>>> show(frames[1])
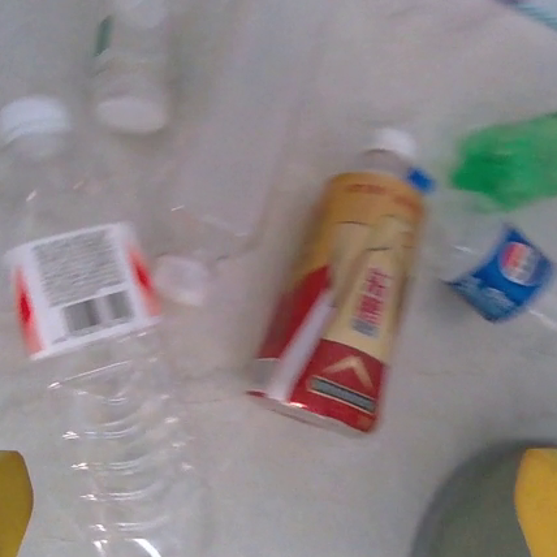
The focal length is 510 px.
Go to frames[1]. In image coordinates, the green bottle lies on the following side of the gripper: right.
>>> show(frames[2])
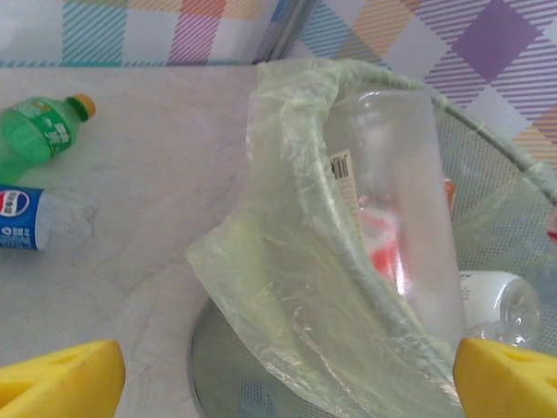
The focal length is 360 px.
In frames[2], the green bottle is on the left.
